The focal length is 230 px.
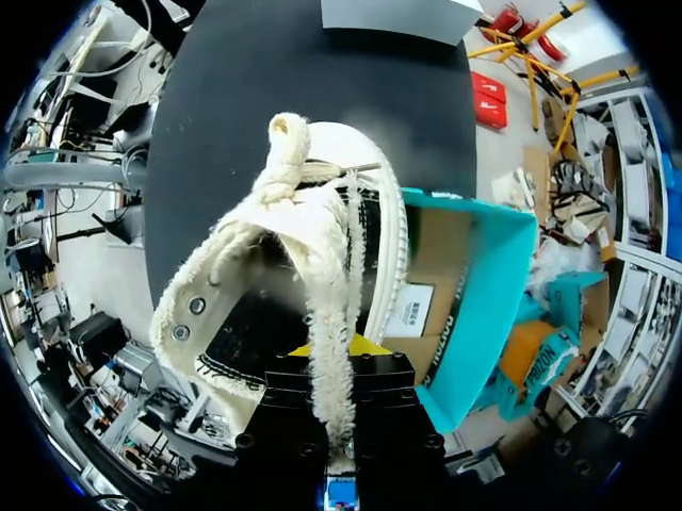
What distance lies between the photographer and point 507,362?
3.318ft

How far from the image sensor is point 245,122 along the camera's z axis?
0.325 m

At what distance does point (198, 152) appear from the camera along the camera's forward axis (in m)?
0.332

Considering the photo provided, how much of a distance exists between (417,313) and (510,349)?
1.221 meters

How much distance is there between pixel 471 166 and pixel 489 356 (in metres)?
0.328

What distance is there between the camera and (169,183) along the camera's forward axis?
0.340 metres

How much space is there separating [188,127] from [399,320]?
1.851 feet

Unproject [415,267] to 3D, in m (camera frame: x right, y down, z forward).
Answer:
(0.126, 0.026, 0.376)

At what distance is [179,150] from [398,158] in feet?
1.376

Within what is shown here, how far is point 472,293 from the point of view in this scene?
33.3cm

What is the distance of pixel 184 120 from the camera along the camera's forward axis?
31.5cm

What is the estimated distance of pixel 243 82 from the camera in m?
0.307

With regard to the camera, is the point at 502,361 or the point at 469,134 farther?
the point at 502,361

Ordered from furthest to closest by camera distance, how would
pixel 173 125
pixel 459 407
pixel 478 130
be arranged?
pixel 478 130, pixel 173 125, pixel 459 407

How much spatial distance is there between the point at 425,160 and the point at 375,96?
144 millimetres

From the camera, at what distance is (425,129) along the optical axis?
1.095 ft

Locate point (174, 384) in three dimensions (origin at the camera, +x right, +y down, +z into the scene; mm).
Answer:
(-1386, 1094, 1225)

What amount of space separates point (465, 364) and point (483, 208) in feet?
0.871

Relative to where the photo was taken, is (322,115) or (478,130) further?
(478,130)

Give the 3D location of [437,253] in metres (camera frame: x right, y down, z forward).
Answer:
(0.167, 0.002, 0.370)

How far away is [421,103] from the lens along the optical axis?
0.324m

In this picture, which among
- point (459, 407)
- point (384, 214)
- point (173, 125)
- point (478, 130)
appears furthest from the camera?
point (478, 130)

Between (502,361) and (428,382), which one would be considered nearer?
(428,382)
